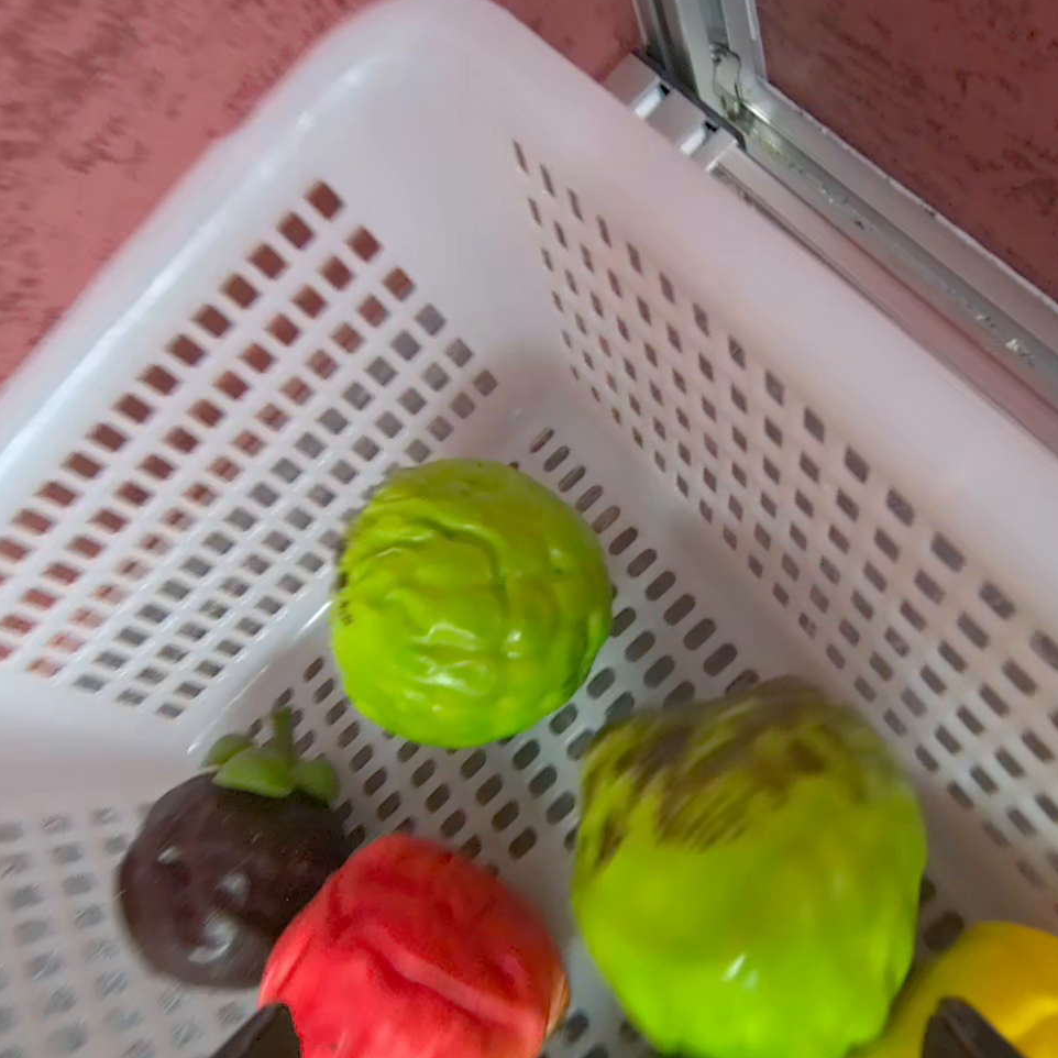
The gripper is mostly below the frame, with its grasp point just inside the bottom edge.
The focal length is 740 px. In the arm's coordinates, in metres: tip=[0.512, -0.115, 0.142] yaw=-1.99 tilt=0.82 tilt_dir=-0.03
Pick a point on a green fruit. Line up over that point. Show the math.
Green fruit: at (476, 587)
Going straight down, the gripper lands at: (680, 994)
Error right in the picture ≈ -0.050 m
Error up in the picture ≈ 0.080 m
Picture right, in the arm's axes = (cos(yaw), sin(yaw)) = (cos(-1.99), sin(-1.99)) = (-0.407, -0.913)
Picture up, in the arm's axes = (-sin(yaw), cos(yaw)) = (0.913, -0.407)
Move = error right · picture right + error up · picture up = -0.050 · (-0.407, -0.913) + 0.080 · (0.913, -0.407) = (0.093, 0.013) m
Target = tip + move = (0.512, -0.115) + (0.093, 0.013) = (0.605, -0.102) m
Length of the move = √(0.093² + 0.013²) = 0.094 m
Lined up before the move (within 0.02 m)? 0.094 ≥ 0.02, so no
